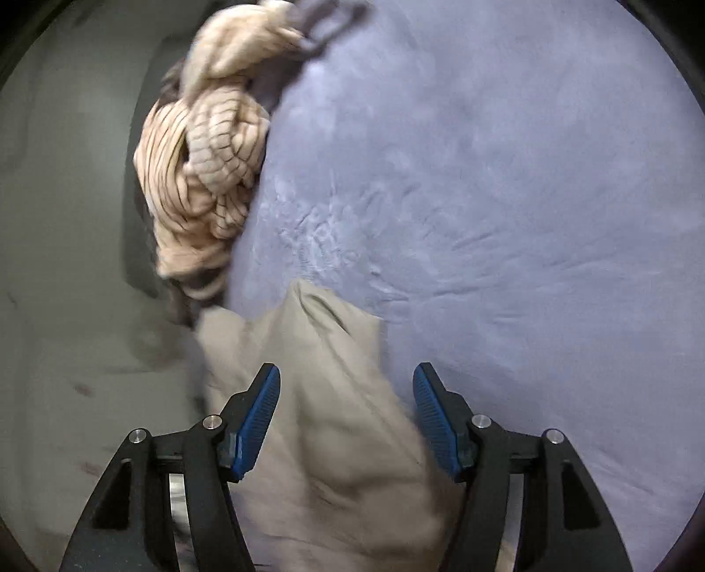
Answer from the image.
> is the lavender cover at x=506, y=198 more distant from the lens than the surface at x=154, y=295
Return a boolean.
False
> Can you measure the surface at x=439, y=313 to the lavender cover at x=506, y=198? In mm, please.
61 mm.
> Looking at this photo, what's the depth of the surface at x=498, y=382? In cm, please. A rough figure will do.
10 cm.
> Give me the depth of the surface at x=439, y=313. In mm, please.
120 mm.
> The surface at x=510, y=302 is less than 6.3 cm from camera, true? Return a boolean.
False
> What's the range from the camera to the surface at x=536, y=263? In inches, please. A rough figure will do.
3 in.
